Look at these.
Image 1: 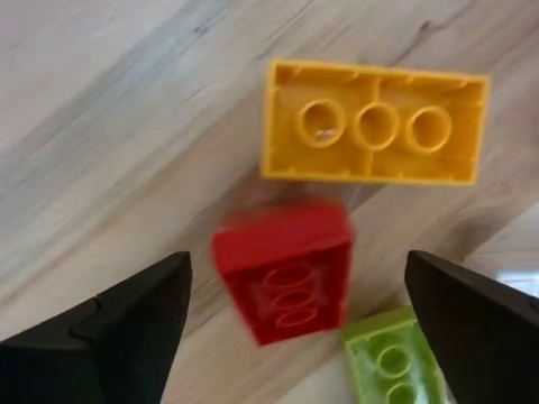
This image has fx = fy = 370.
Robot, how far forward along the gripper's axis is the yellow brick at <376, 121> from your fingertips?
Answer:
8 mm
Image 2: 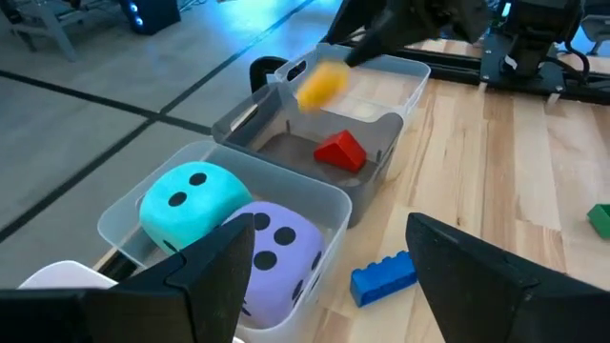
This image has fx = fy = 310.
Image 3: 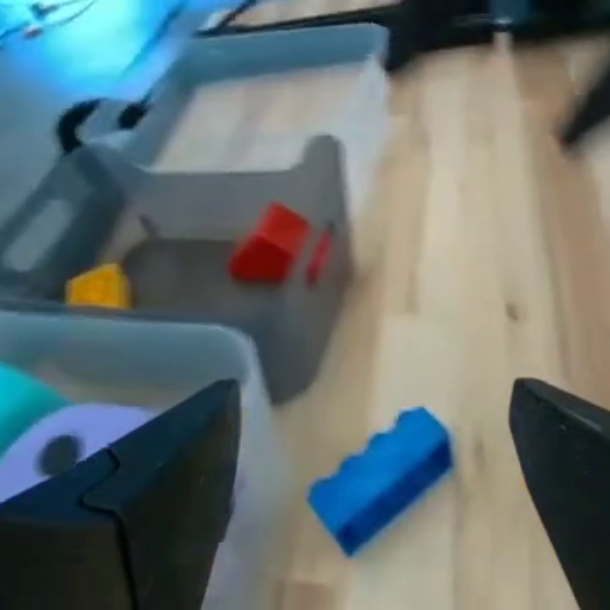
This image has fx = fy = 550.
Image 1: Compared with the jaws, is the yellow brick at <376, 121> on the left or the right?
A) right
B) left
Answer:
A
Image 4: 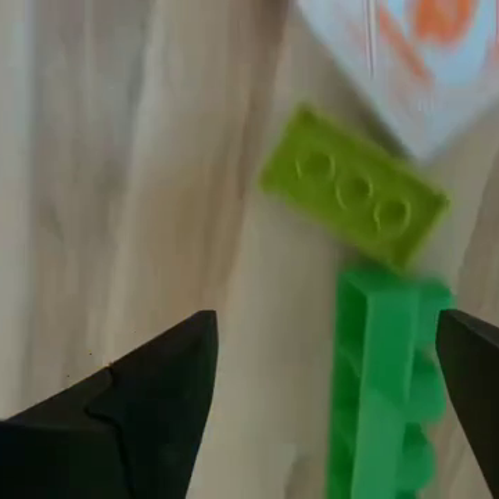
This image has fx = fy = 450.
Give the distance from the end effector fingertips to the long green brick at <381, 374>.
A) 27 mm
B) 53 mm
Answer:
B
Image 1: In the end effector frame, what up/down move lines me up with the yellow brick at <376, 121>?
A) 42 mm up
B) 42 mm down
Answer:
A
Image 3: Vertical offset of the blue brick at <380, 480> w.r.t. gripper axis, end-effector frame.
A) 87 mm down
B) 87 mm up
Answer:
A
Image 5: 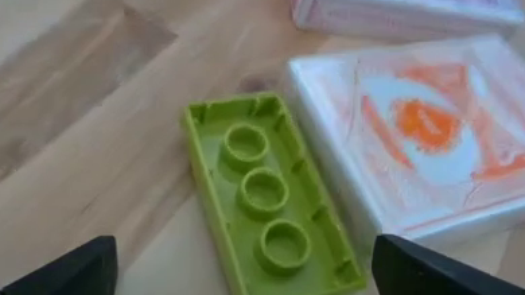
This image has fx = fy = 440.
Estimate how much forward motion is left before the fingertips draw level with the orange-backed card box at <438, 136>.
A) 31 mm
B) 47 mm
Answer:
A
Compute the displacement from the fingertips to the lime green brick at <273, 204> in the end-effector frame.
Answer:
7 mm right; 9 mm up; 14 mm forward
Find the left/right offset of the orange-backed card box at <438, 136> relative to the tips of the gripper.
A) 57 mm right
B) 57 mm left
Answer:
A
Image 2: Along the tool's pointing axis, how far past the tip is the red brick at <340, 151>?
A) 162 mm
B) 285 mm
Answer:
B
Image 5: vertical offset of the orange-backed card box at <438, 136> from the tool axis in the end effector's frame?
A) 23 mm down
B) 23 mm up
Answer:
B
